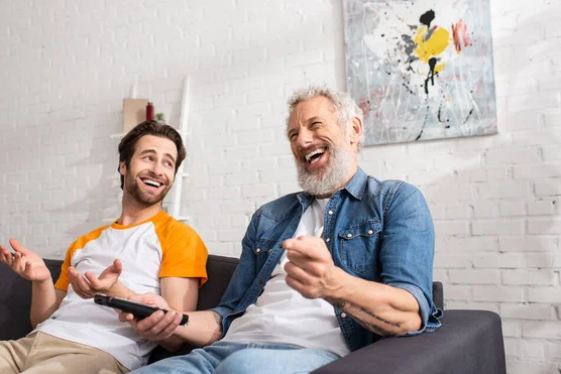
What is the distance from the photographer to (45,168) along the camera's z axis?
4.30 meters

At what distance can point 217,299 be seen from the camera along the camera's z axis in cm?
195

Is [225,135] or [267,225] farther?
[225,135]

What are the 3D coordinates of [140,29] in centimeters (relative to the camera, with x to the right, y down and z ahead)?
(-99, -111, 397)

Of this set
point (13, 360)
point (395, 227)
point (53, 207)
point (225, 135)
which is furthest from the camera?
point (53, 207)

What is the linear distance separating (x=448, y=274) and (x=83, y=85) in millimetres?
2937

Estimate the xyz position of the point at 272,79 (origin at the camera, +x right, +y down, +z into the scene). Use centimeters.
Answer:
(-5, -66, 344)

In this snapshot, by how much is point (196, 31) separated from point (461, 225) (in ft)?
6.96

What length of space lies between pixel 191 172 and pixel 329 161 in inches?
80.0

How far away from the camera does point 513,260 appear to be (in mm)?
2747

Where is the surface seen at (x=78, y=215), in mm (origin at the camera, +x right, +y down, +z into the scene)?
(-1479, 206, 4122)

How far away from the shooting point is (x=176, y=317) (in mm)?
1544

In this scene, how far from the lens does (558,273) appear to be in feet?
8.69

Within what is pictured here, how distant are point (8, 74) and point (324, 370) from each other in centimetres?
432

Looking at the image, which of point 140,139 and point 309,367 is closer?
point 309,367

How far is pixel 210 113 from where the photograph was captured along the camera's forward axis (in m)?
3.67

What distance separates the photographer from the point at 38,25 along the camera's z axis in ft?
14.5

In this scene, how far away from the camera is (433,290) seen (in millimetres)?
1744

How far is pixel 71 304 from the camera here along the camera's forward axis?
6.26 ft

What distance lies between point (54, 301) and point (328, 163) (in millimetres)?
1117

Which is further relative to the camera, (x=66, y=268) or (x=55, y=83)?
(x=55, y=83)

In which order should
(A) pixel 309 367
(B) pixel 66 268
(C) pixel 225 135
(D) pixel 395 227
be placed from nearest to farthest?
(A) pixel 309 367 < (D) pixel 395 227 < (B) pixel 66 268 < (C) pixel 225 135

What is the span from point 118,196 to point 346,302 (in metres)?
2.98
